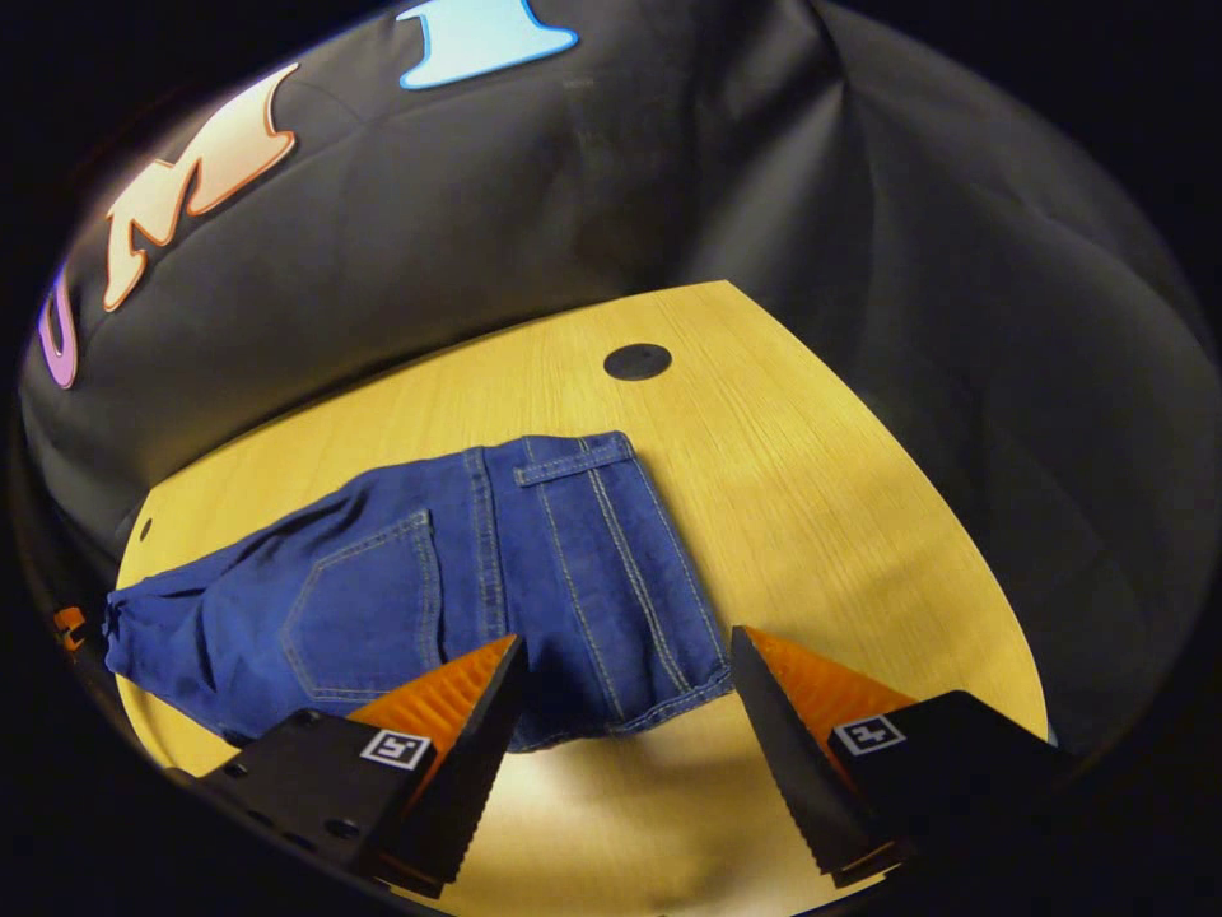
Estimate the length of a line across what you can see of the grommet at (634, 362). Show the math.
Actual size: about 5.7 cm
Endpoints: (603, 367), (671, 357)
Apparent size = sqrt((671 - 603)^2 + (367 - 357)^2) = 69 px
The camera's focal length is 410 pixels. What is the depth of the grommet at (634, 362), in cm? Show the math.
Depth = focal length * actual size / apparent size = 410 * 5.7 / 69 = 33.9 cm
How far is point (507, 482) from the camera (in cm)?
23.5
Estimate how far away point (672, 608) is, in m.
0.178
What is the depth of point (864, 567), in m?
0.177
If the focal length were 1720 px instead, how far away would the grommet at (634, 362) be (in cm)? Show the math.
Depth = focal length * actual size / apparent size = 1720 * 5.7 / 69 = 142.1 cm
